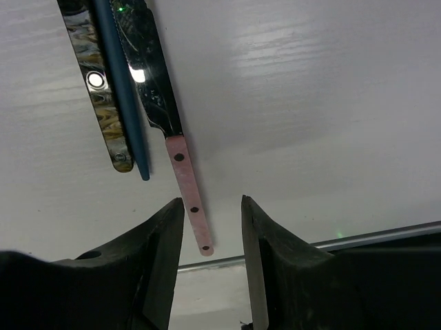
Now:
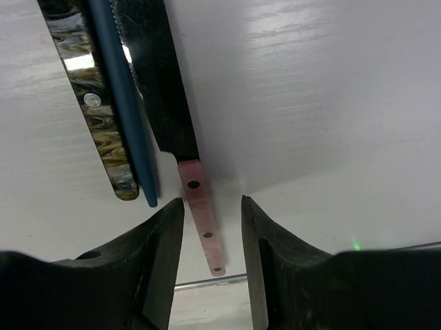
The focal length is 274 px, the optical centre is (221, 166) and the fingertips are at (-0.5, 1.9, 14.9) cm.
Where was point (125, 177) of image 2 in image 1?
[122, 149]
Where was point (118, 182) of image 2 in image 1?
[115, 154]
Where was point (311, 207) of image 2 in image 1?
[288, 185]
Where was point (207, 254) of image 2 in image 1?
[195, 231]
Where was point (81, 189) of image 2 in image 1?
[85, 163]
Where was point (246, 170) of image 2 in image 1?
[225, 143]
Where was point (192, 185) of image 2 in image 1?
[178, 158]
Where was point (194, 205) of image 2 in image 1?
[180, 177]
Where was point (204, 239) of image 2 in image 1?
[191, 214]
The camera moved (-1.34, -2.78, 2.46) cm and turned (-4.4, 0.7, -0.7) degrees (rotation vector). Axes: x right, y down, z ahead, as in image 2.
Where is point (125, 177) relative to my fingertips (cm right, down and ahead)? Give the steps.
Same point in image 1: (122, 149)
Lens distortion: small
With the camera's turn undone = (122, 149) rotated by (4.4, -0.7, 0.7) degrees = (118, 126)
Disparity in y = 126 - 177 = -51 px
Pixels from centre = 126 - 166 = -40 px
Depth = (focal length · move down - pixels from centre · move ahead) / disparity = (274 · (-2.78) - (-40) · 2.46) / (-51) = (-761.72 - (-98.4)) / (-51) = -663.32 / (-51) = 13.0 cm
Right of the camera = (x - centre x) · depth / focal length = (125 - 221) · 13.0 / 274 = -4.6 cm
Down from the camera = (y - centre y) · depth / focal length = (177 - 166) · 13.0 / 274 = 0.5 cm
Offset = (right, down, depth) - fingertips = (-4.6, 0.5, 13.0) - (-0.5, 1.9, 14.9) = (-4.1, -1.4, -1.9) cm
Between the fingers? no
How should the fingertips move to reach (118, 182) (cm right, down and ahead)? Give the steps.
Same point in image 1: (115, 154)
Lens distortion: small
With the camera's turn undone = (115, 154) rotated by (4.4, -0.7, 0.7) degrees = (111, 131)
Disparity in y = 131 - 182 = -51 px
Pixels from centre = 131 - 166 = -35 px
Depth = (focal length · move down - pixels from centre · move ahead) / disparity = (274 · (-2.78) - (-35) · 2.46) / (-51) = (-761.72 - (-86.1)) / (-51) = -675.62 / (-51) = 13.2 cm
Right of the camera = (x - centre x) · depth / focal length = (118 - 221) · 13.2 / 274 = -5.0 cm
Down from the camera = (y - centre y) · depth / focal length = (182 - 166) · 13.2 / 274 = 0.8 cm
Offset = (right, down, depth) - fingertips = (-5.0, 0.8, 13.2) - (-0.5, 1.9, 14.9) = (-4.5, -1.1, -1.7) cm
Between the fingers? no
